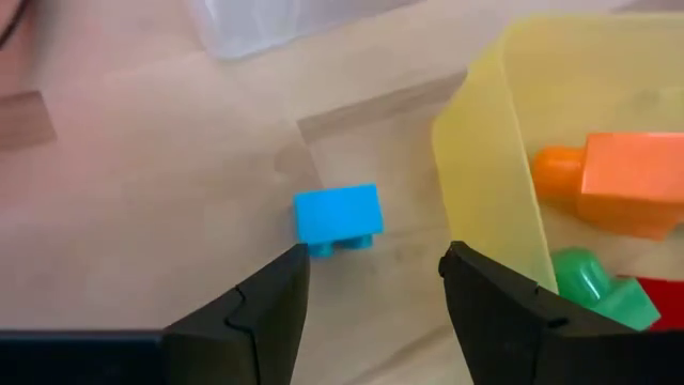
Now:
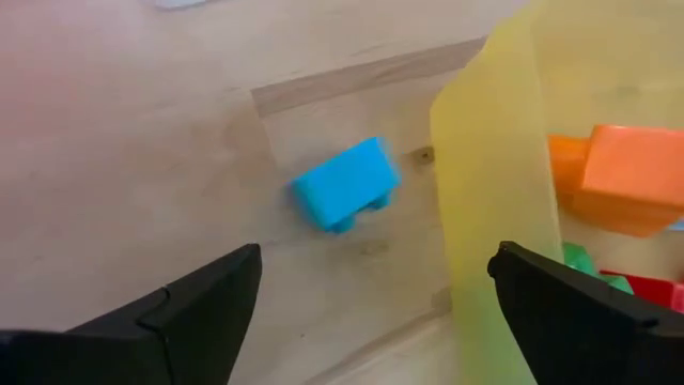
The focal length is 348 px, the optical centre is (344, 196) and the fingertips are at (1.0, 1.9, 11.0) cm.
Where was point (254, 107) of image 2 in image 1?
[300, 135]
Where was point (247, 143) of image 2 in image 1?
[295, 168]
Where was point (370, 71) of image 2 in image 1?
[399, 97]
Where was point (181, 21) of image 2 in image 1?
[242, 70]
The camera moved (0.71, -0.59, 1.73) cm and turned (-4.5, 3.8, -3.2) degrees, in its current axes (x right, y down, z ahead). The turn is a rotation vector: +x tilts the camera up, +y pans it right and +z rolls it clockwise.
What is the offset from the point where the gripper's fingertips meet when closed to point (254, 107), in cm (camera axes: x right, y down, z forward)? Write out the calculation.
Same point in image 1: (300, 135)
Lens distortion: small
Corrected for the turn = (300, 135) rotated by (4.5, -3.8, 3.2) degrees = (280, 102)
Parallax in x = 280 - 254 = 26 px
Pixels from centre = 280 - 344 = -64 px
Depth = (focal length * move right - pixels from centre * move ahead) / parallax = (348 * 0.71 - (-64) * 1.73) / 26 = (247.08 - (-110.72)) / 26 = 357.8 / 26 = 13.8 cm
Right of the camera = (x - centre x) * depth / focal length = (254 - 344) * 13.8 / 348 = -3.6 cm
Down from the camera = (y - centre y) * depth / focal length = (107 - 196) * 13.8 / 348 = -3.5 cm
Offset = (right, down, depth) - fingertips = (-3.6, -3.5, 13.8) - (1.0, 1.9, 11.0) = (-4.6, -5.4, 2.8) cm
Is that point where the fingertips would close? no
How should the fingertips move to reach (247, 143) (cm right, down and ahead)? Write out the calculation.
Same point in image 1: (295, 168)
Lens distortion: small
Corrected for the turn = (295, 168) rotated by (4.5, -3.8, 3.2) degrees = (273, 136)
Parallax in x = 273 - 247 = 26 px
Pixels from centre = 273 - 344 = -71 px
Depth = (focal length * move right - pixels from centre * move ahead) / parallax = (348 * 0.71 - (-71) * 1.73) / 26 = (247.08 - (-122.83)) / 26 = 369.91 / 26 = 14.2 cm
Right of the camera = (x - centre x) * depth / focal length = (247 - 344) * 14.2 / 348 = -4.0 cm
Down from the camera = (y - centre y) * depth / focal length = (143 - 196) * 14.2 / 348 = -2.2 cm
Offset = (right, down, depth) - fingertips = (-4.0, -2.2, 14.2) - (1.0, 1.9, 11.0) = (-5.0, -4.1, 3.2) cm
Is that point where the fingertips would close? no
